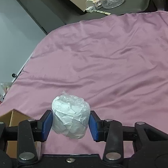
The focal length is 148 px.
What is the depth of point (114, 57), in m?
0.376
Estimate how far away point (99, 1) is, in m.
0.667
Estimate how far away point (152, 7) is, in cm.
51.3
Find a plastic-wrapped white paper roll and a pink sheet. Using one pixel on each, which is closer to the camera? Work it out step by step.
Plastic-wrapped white paper roll: at (70, 117), depth ≈ 12.4 cm
Pink sheet: at (135, 70), depth ≈ 30.9 cm
Compare the depths: 12.4 < 30.9
Closer: plastic-wrapped white paper roll
